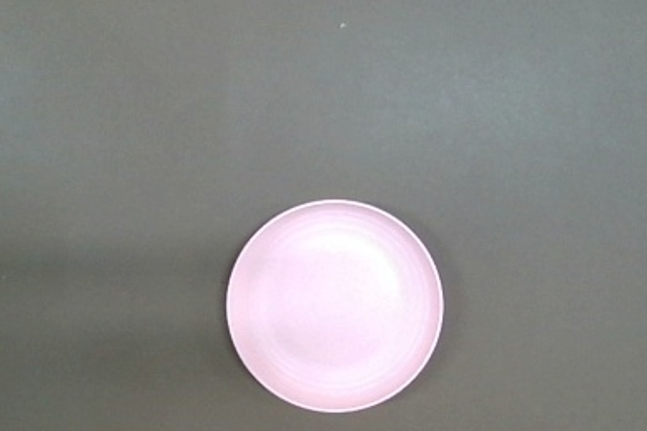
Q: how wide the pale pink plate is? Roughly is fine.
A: 20 centimeters
